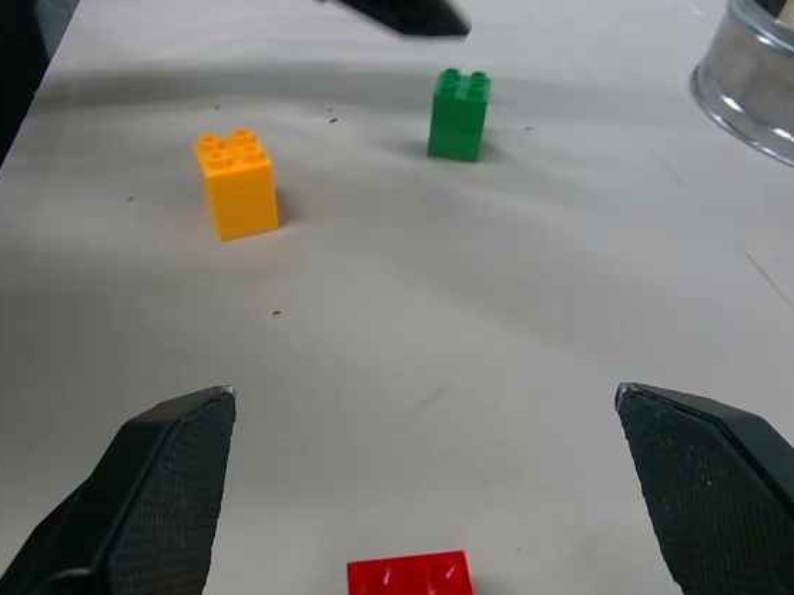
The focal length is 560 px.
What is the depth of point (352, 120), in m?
0.33
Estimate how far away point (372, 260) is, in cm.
25.0
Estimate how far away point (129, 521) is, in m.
0.06
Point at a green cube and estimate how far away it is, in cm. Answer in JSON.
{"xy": [461, 96], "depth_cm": 28.8}
